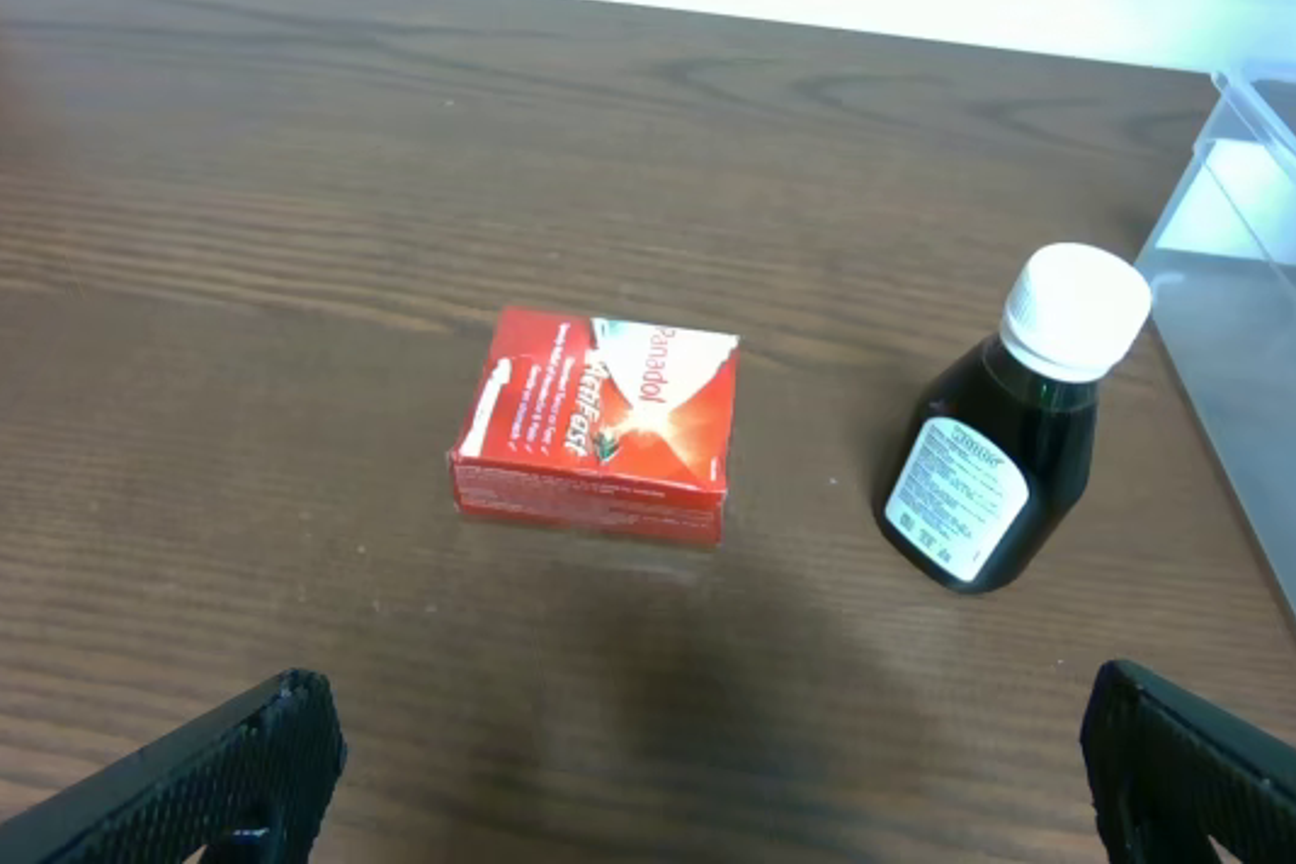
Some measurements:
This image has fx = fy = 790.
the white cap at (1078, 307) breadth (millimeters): 30
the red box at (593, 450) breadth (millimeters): 80
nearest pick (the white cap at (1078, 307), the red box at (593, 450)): white cap
